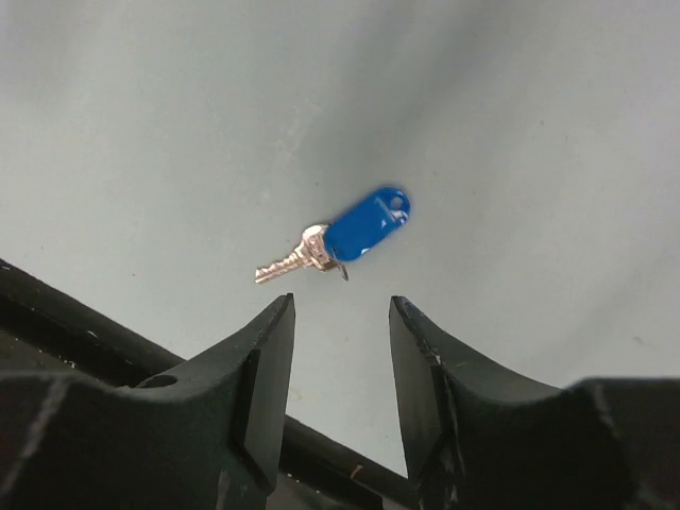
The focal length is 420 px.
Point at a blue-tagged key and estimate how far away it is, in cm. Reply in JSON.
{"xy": [326, 247], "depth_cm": 21.7}
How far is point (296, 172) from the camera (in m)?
0.207
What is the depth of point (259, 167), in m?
0.206
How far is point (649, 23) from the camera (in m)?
0.181
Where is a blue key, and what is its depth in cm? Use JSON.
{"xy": [380, 213], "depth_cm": 21.0}
